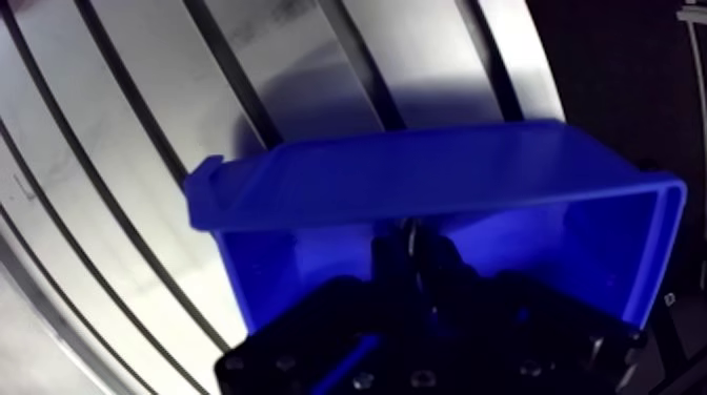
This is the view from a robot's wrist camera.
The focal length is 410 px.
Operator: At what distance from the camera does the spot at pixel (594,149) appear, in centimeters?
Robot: The spot at pixel (594,149) sits about 12 cm away.
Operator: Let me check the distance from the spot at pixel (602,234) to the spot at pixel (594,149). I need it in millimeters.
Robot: ~39 mm
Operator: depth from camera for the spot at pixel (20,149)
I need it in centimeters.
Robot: Around 18 cm.
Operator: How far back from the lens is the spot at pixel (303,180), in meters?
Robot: It's about 0.13 m away.
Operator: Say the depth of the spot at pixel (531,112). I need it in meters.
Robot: The camera is 0.16 m from the spot at pixel (531,112).
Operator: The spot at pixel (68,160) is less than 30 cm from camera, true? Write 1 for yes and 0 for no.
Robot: 1
